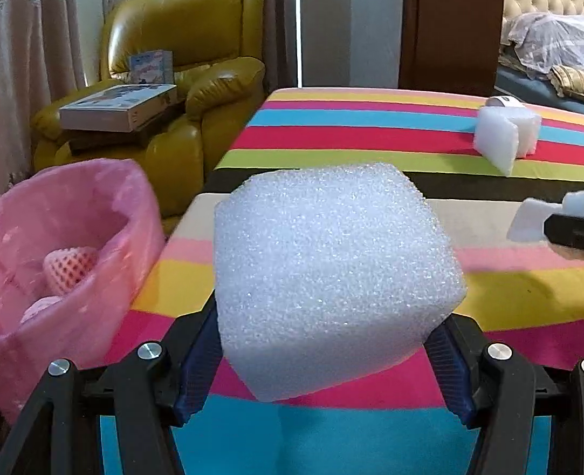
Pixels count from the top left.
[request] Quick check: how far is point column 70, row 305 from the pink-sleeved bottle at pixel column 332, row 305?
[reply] Not in this picture.
[request] Which would the camera see as farther away: the striped table at pixel column 378, row 128 or point column 249, row 0?
[reply] Point column 249, row 0.
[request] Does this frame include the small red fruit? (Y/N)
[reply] N.
[request] Give a pixel on a pink-lined bin, and its distance along the optical axis in cm.
[reply] column 71, row 333, 15.3 centimeters
[request] What depth does the camera see point column 56, row 260 at?
[reply] 27.4 centimeters.
